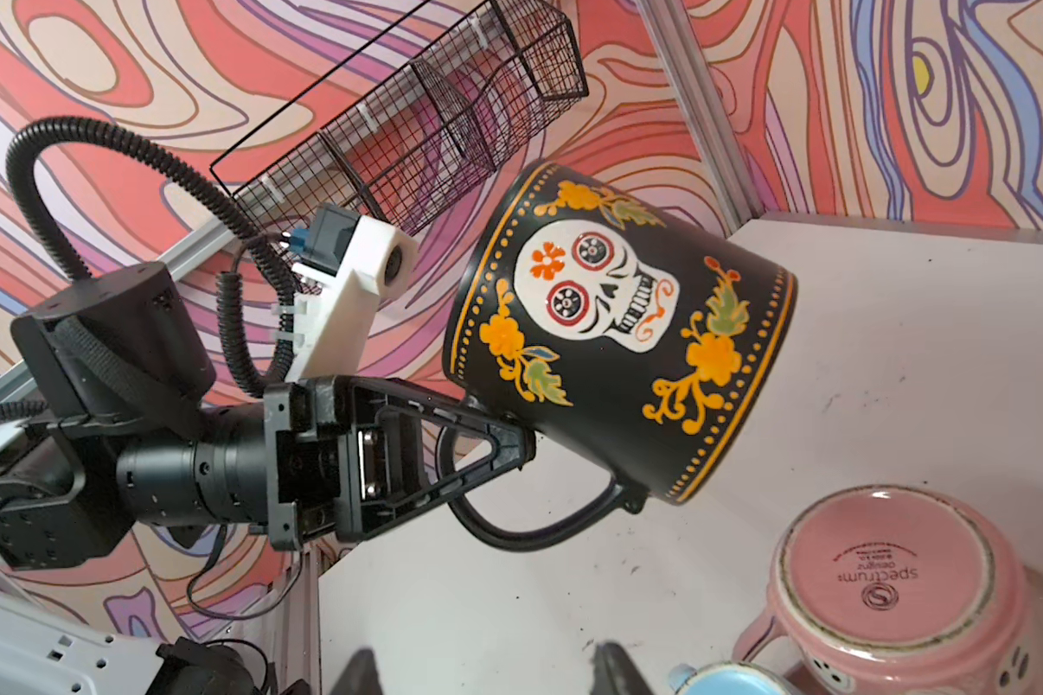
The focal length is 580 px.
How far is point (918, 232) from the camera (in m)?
0.562
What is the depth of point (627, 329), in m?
0.205
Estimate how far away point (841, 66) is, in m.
0.579
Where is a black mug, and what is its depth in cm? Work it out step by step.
Location: (617, 327)
Opposite edges: (456, 300), (737, 432)
Apparent size = √((737 - 456)² + (432 - 300)²) = 310 px
Real size ≈ 11.0 cm
Distance = focal length × real size / apparent size = 580 × 11.0 / 310 = 20.6 cm
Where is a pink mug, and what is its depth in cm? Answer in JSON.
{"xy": [899, 589], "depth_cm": 22.4}
